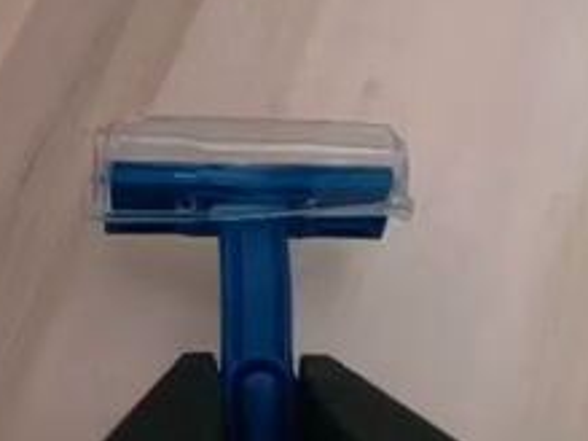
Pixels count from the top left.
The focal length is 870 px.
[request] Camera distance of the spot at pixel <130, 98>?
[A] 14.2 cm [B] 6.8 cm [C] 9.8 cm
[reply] A
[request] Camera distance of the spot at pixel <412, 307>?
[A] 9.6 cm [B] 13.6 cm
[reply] B
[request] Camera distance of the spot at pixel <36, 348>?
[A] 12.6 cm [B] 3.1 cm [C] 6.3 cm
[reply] A
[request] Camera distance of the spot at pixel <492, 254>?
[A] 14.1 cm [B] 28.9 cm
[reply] A
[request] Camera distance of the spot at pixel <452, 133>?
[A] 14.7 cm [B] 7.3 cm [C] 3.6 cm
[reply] A
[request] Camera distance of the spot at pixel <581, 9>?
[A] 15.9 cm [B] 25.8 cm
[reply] A
